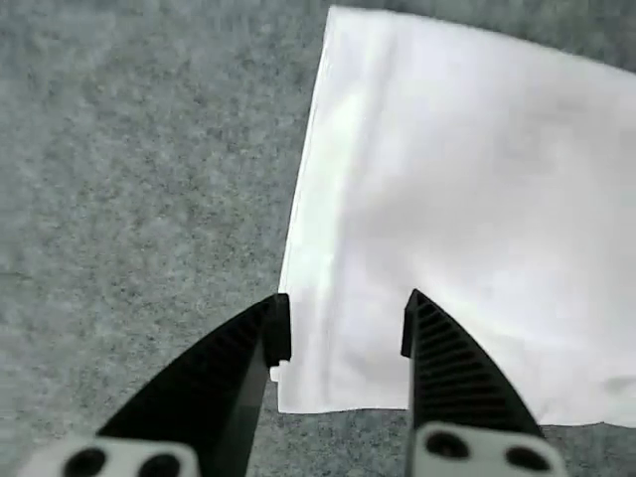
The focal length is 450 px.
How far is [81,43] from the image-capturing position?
0.139m

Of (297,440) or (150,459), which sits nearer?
(150,459)

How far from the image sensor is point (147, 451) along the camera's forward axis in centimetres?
7.3

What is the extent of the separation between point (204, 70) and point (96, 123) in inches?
1.57

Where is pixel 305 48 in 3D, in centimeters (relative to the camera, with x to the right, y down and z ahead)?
(0.0, -5.7, 14.0)

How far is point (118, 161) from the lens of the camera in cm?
15.3

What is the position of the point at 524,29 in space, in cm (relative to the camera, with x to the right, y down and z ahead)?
(6.7, -6.3, 13.9)

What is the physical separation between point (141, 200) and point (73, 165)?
2.5cm

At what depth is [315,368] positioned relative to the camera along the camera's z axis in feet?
0.581

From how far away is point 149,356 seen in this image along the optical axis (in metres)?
0.187

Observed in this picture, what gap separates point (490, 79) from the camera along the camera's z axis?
139 millimetres

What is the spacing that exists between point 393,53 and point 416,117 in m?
0.021

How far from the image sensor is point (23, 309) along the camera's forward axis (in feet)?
0.583

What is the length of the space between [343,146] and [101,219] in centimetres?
8.9

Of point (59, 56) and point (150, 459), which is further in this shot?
point (59, 56)

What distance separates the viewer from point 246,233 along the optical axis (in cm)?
16.4

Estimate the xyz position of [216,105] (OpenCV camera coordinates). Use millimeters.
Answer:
(-29, -41, 146)

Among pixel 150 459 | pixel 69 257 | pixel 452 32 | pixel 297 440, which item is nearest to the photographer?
pixel 150 459

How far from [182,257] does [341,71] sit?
8.7 centimetres

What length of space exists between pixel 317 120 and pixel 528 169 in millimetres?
72

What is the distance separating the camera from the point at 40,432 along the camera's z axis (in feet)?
0.679

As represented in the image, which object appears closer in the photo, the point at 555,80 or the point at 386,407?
the point at 555,80

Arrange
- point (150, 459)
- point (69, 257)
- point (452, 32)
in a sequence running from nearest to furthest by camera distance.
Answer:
1. point (150, 459)
2. point (452, 32)
3. point (69, 257)
